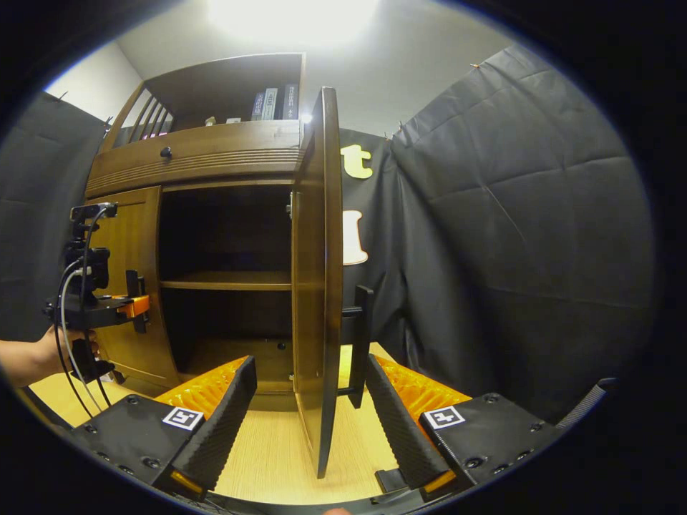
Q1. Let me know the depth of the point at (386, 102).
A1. Around 140.1 centimetres

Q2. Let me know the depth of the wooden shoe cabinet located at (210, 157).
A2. Around 36.4 centimetres

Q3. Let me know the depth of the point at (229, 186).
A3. Around 38.5 centimetres

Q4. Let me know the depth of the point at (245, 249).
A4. Around 71.0 centimetres

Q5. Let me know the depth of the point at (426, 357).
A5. Around 93.2 centimetres

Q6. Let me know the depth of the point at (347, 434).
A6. Around 37.3 centimetres

